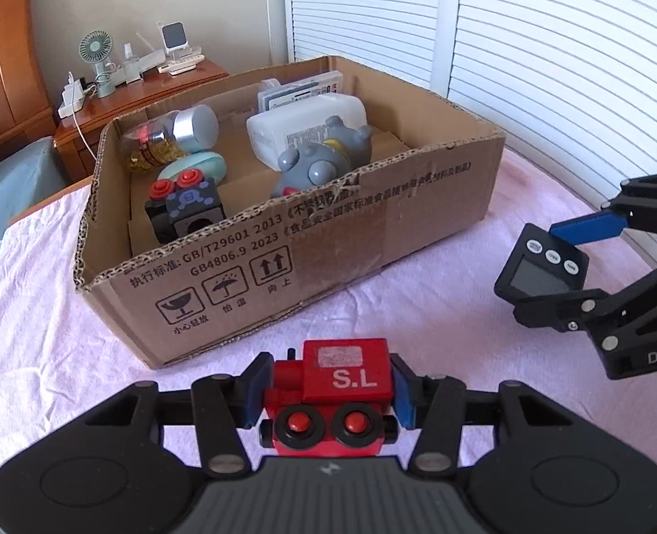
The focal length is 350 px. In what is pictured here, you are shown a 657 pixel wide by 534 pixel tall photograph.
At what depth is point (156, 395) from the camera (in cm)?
8.4

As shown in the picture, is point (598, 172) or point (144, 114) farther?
point (598, 172)

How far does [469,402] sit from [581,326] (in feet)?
0.277

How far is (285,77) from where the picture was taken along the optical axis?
33.8 centimetres

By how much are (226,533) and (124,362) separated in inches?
7.06

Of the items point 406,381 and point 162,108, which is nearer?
point 406,381

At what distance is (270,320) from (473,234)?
0.521ft

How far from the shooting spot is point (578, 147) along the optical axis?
403mm

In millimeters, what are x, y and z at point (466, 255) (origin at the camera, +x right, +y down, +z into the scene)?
(96, -8, 232)

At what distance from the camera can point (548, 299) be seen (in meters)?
0.152

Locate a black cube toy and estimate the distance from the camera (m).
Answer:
(183, 205), 0.206 m

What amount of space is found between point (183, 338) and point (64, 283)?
0.151 meters

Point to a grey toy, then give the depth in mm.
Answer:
(319, 164), 211 mm

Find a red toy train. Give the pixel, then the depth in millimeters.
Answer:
(333,399), 120 millimeters

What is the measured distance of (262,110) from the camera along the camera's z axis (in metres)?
0.284

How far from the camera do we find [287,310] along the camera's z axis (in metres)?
0.197

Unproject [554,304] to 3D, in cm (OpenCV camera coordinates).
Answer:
(11.3, 1.8, 14.8)

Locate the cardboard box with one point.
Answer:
(333, 244)

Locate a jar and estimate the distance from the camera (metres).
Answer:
(169,140), 0.256 metres

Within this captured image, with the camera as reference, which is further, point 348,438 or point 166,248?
point 166,248

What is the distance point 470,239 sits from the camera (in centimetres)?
24.2

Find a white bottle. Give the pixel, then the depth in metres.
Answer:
[306,121], 0.252 metres

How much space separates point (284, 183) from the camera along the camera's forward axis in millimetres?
227
